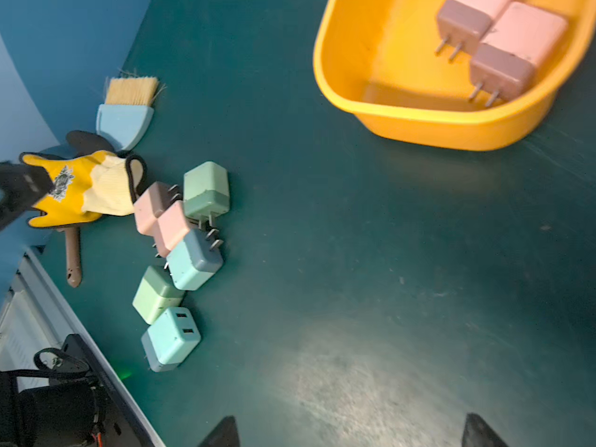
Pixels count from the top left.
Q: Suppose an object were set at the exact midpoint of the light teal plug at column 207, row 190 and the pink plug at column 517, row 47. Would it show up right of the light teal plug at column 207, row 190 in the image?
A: Yes
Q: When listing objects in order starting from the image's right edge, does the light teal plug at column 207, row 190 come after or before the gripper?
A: After
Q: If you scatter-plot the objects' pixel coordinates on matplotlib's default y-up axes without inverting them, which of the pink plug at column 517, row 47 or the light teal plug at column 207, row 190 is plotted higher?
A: The light teal plug
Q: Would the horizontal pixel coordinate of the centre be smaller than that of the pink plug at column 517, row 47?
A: Yes
